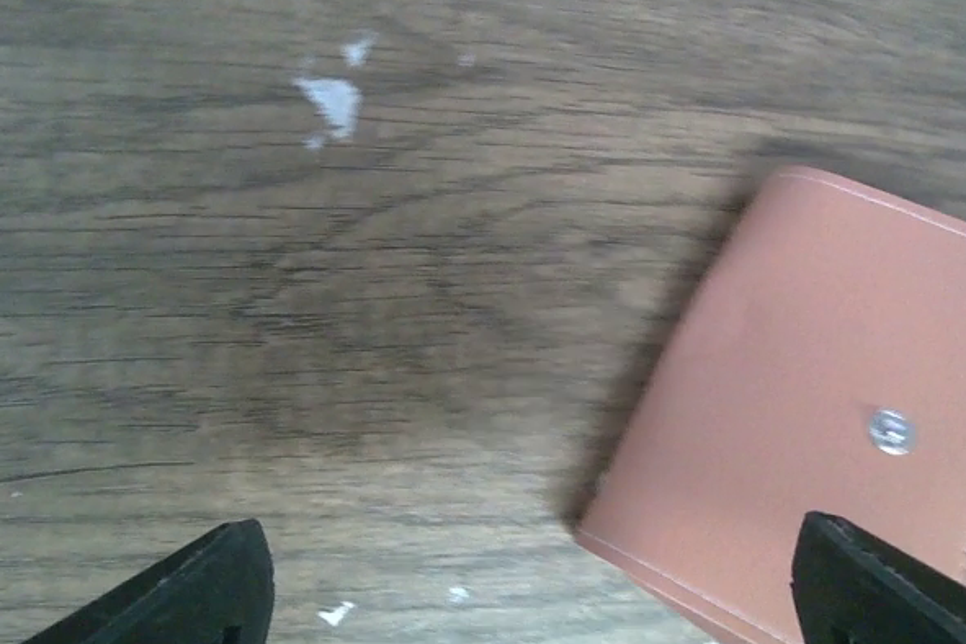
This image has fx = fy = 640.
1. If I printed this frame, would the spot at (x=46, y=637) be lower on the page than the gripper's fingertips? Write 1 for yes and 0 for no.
1
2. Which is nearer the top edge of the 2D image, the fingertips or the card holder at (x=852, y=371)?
the card holder at (x=852, y=371)
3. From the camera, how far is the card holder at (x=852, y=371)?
14.2 cm
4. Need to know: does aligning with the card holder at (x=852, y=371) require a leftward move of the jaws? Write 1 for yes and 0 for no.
0
